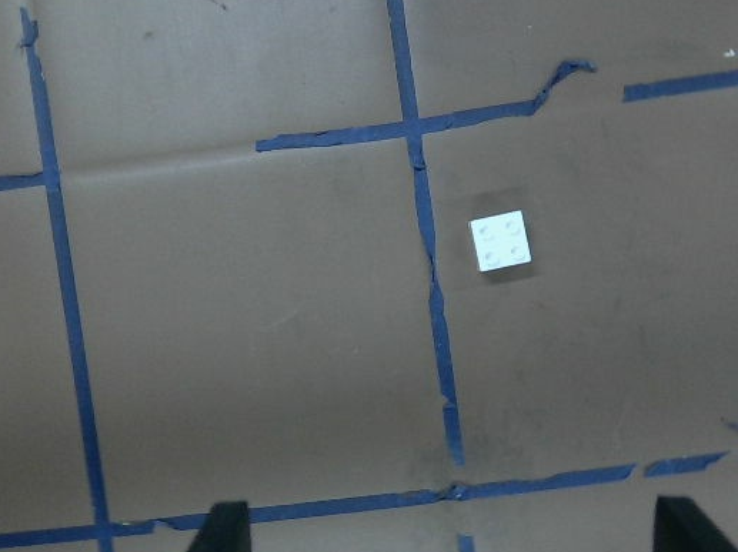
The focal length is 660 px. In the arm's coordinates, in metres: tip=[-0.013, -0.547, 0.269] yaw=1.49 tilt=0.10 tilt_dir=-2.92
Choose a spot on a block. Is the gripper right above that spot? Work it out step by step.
Block: at (504, 240)
Going straight down, the gripper lands at: (433, 368)
Offset right in the image ~ 0.046 m
Offset up in the image ~ 0.081 m
Image right, in the arm's axes = (cos(yaw), sin(yaw)) = (cos(1.49), sin(1.49)) = (0.081, 0.997)
Image up, in the arm's axes = (-sin(yaw), cos(yaw)) = (-0.997, 0.081)
Move = offset right * image right + offset up * image up = 0.046 * (0.081, 0.997) + 0.081 * (-0.997, 0.081) = (-0.077, 0.052) m
Goal = tip + move = (-0.013, -0.547) + (-0.077, 0.052) = (-0.090, -0.495) m
Distance to move = sqrt((-0.077)**2 + 0.052**2) = 0.093 m
Lined up (within 0.02 m)? 0.093 >= 0.02, so no
